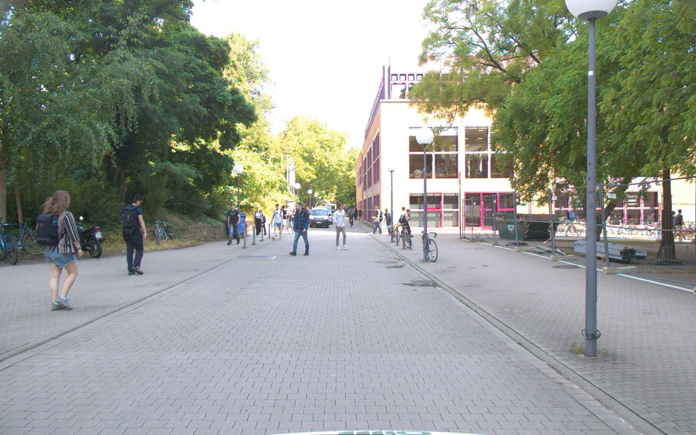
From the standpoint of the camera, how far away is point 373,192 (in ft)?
175

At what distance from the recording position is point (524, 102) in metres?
19.2

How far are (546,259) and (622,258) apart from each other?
2071mm

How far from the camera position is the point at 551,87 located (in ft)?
56.2

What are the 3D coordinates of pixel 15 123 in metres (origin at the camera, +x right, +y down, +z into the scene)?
(-8.53, -2.18, 14.76)

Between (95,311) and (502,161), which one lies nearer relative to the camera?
(95,311)

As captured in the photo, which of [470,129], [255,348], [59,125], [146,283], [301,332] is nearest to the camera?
[255,348]

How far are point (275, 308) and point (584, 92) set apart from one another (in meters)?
10.9

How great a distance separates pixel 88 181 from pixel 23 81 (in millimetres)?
9381

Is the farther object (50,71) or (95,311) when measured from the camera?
(50,71)

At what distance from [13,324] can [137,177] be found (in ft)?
65.3

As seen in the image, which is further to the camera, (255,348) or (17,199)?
(17,199)

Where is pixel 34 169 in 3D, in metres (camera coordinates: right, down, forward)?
(-9.55, -1.28, 17.52)

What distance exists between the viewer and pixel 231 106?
2897 cm

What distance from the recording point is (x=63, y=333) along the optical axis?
7.22m

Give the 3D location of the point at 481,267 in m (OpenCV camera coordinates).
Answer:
(3.39, 1.35, 15.44)

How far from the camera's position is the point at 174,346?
21.8ft

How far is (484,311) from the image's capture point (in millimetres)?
9053

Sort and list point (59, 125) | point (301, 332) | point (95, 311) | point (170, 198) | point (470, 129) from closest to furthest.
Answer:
point (301, 332), point (95, 311), point (59, 125), point (170, 198), point (470, 129)

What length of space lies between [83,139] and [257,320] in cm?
965

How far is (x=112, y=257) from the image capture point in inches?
711

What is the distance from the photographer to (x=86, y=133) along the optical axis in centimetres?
1485

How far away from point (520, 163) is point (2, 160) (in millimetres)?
17006
